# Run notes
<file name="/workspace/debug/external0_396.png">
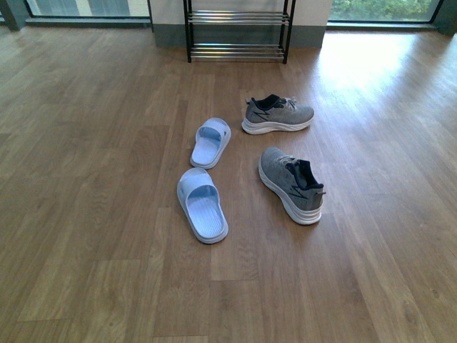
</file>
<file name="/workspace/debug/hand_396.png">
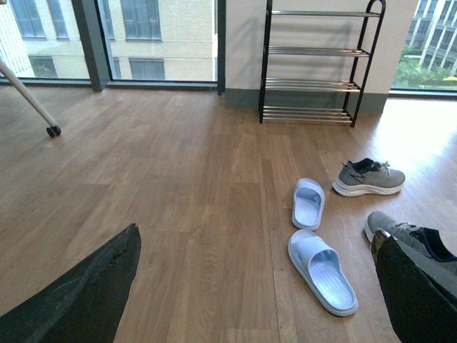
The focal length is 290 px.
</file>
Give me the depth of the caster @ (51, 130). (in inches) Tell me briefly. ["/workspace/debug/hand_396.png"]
53.8 inches or so.
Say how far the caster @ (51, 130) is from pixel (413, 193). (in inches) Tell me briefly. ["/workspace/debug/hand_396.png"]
I'd say 61.8 inches.
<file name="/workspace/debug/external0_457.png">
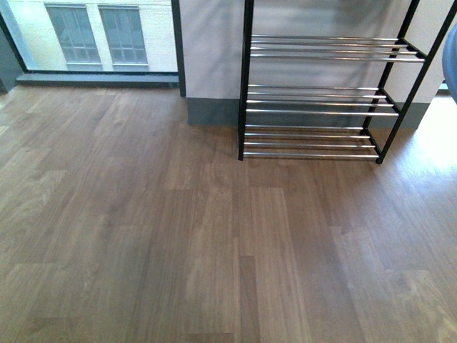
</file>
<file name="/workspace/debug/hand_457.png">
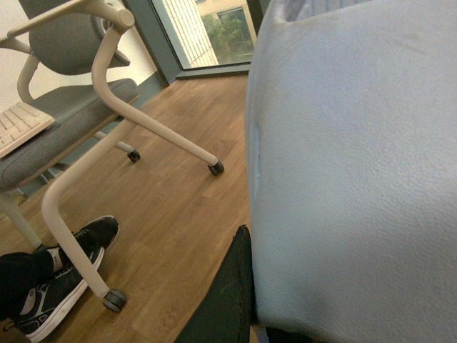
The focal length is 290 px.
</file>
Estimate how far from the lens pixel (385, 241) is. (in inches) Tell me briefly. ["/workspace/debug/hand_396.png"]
Estimated at 3.6 inches.
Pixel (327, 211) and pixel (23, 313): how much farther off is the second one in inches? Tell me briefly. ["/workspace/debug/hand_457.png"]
About 25.0 inches.
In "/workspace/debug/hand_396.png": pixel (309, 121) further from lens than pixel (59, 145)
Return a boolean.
True
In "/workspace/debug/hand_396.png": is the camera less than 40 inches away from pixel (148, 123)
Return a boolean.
False
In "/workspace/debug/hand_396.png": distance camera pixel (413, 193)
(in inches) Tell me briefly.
About 38.3 inches from the camera.
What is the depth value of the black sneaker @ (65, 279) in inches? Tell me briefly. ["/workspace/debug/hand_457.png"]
About 29.6 inches from the camera.
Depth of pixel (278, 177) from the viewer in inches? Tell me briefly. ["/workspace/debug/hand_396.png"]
Somewhere near 41.3 inches.
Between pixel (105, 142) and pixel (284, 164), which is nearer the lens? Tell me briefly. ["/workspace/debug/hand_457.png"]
That's pixel (284, 164).
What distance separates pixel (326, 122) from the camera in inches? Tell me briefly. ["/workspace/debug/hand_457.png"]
About 2.5 inches.
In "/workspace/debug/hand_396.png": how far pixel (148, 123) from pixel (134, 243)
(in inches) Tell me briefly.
~58.1 inches
